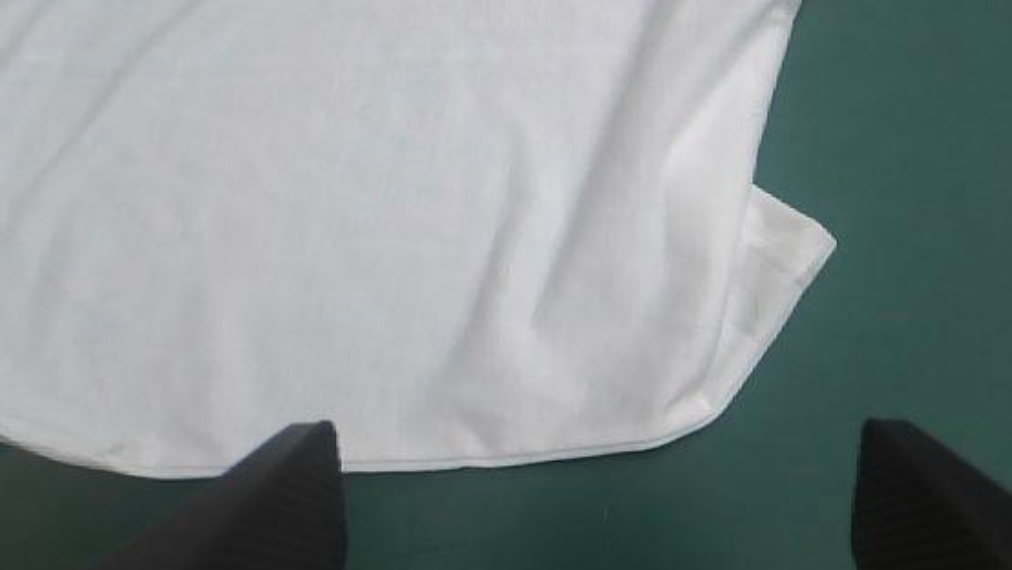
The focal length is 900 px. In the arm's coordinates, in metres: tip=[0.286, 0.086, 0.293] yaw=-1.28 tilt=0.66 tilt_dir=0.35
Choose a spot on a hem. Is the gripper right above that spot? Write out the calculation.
Hem: pixel (495, 452)
Going straight down, the gripper lands at: (606, 511)
Gap right in the image ≈ -0.040 m
Gap up in the image ≈ 0.019 m
Image right, in the arm's axes = (cos(yaw), sin(yaw)) = (cos(-1.28), sin(-1.28)) = (0.287, -0.958)
Image up, in the arm's axes = (-sin(yaw), cos(yaw)) = (0.958, 0.287)
Move = gap right * image right + gap up * image up = -0.040 * (0.287, -0.958) + 0.019 * (0.958, 0.287) = (0.007, 0.044) m
Target = tip + move = (0.286, 0.086) + (0.007, 0.044) = (0.293, 0.130) m
Distance to move = sqrt(0.007^2 + 0.044^2) = 0.045 m
Lined up (within 0.02 m)? 0.045 >= 0.02, so no
